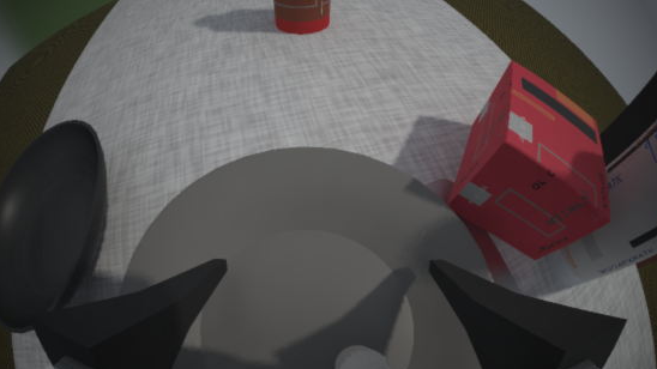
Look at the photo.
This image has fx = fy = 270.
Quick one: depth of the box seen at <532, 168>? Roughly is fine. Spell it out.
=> ten centimetres
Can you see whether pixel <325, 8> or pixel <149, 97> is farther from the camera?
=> pixel <325, 8>
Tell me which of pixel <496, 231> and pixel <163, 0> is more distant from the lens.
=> pixel <163, 0>
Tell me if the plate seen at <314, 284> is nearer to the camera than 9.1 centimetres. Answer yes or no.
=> no
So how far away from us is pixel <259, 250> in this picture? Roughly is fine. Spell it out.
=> fourteen centimetres
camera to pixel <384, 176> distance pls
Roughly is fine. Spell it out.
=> fourteen centimetres
